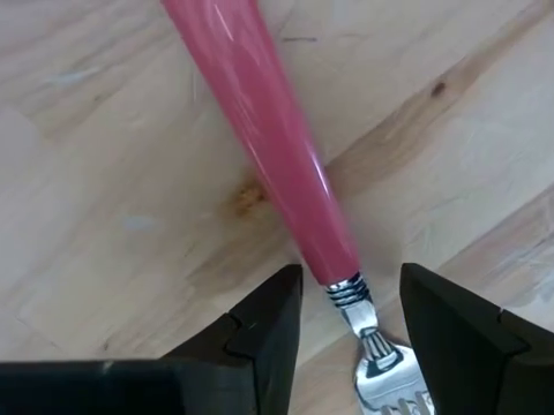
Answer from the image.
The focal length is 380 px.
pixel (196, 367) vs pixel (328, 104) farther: pixel (328, 104)
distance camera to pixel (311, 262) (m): 0.090
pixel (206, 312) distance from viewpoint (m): 0.101
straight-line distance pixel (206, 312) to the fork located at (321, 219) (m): 0.041
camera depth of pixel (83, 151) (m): 0.087
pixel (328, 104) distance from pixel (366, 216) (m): 0.028
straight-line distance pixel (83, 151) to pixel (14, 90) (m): 0.017
